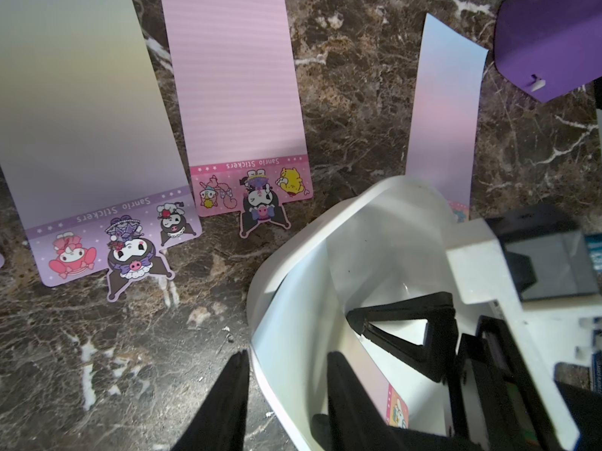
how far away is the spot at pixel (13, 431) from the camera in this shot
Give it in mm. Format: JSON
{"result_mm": 136}
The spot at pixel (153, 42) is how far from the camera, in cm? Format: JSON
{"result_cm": 16.3}
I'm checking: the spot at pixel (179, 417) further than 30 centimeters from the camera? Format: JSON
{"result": false}
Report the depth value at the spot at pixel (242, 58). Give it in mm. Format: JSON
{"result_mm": 189}
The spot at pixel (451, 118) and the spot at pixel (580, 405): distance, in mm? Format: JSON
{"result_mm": 248}
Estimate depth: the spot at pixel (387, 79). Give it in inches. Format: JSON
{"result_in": 9.7}
